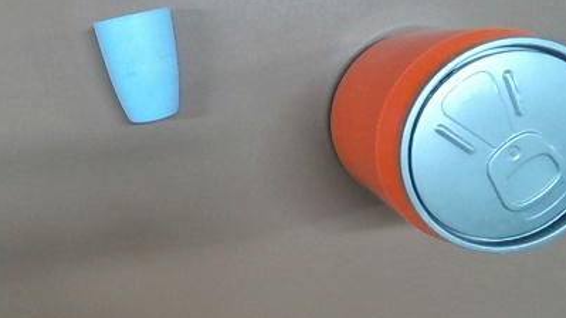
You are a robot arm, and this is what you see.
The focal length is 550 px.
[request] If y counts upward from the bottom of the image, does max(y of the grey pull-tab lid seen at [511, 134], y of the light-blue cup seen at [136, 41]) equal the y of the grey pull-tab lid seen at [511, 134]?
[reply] no
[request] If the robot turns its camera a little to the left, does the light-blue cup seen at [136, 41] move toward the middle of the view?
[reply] yes
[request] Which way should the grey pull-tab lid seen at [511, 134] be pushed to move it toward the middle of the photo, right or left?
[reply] left
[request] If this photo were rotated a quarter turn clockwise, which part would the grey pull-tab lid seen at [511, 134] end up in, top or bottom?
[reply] bottom
